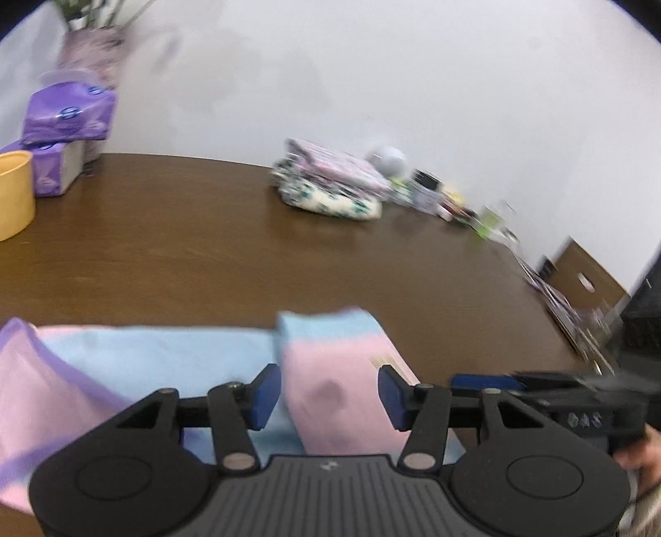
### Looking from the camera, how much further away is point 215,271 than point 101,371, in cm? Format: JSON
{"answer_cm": 13.0}

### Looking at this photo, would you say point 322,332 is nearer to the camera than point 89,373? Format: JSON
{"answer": false}

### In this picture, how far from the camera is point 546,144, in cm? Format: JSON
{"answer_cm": 91.9}

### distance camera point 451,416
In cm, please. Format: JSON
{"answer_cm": 9.1}

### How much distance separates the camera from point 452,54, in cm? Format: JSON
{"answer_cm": 56.8}

